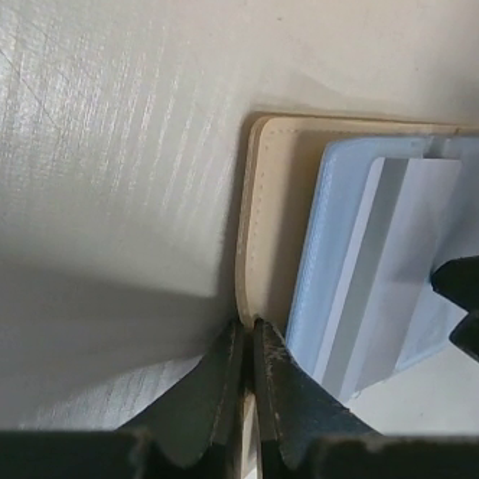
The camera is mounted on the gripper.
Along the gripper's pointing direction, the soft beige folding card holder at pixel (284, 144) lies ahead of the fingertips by 2.2 centimeters.
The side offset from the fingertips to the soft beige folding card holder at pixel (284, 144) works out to 0.8 centimeters to the right.
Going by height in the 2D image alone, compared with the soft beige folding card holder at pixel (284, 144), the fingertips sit lower.
